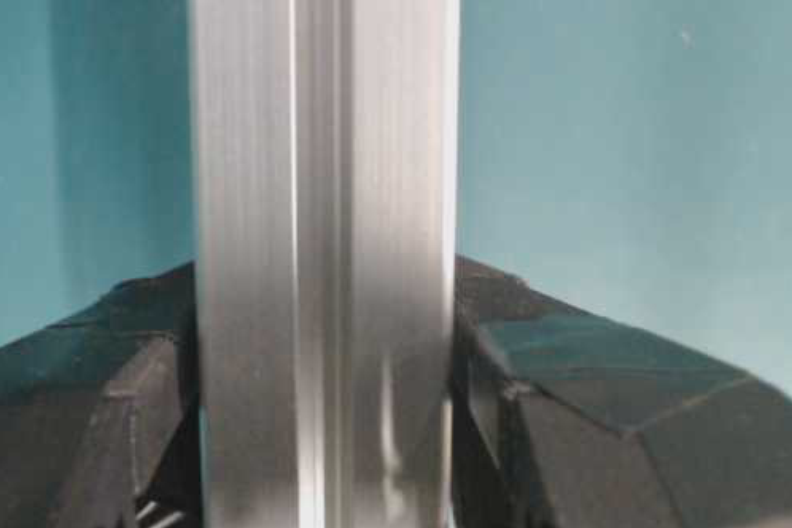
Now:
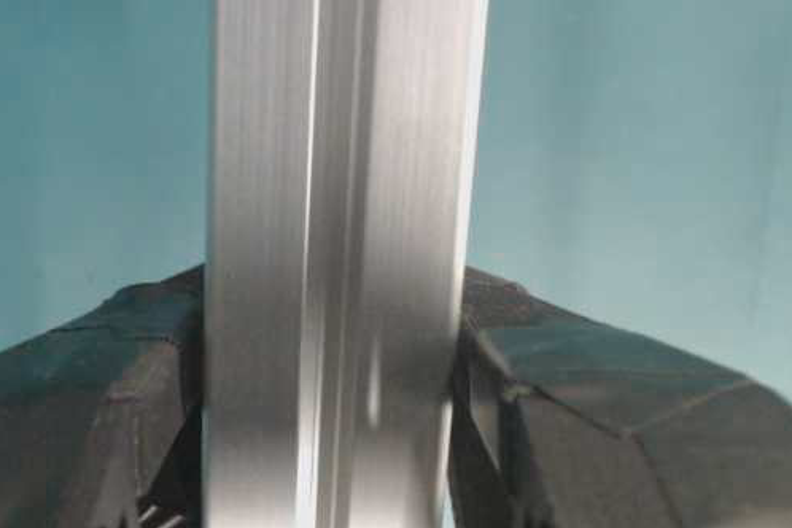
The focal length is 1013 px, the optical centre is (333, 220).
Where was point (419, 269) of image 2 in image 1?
moved
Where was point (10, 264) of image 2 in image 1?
out of view
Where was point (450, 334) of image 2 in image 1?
moved
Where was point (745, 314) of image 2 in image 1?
out of view
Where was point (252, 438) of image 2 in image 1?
moved
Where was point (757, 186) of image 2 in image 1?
out of view
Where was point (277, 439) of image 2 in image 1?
moved
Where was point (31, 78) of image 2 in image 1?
out of view
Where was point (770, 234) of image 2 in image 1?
out of view
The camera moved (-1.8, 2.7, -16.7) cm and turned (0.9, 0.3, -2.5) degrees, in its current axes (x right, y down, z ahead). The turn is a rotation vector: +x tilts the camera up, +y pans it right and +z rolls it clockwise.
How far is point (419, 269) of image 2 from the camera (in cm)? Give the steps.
Match in image 1: it moved, so can't triangulate
Depth: about 10.9 cm
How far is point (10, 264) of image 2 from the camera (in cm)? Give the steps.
Match in image 1: out of view, so can't triangulate
Depth: about 36.1 cm
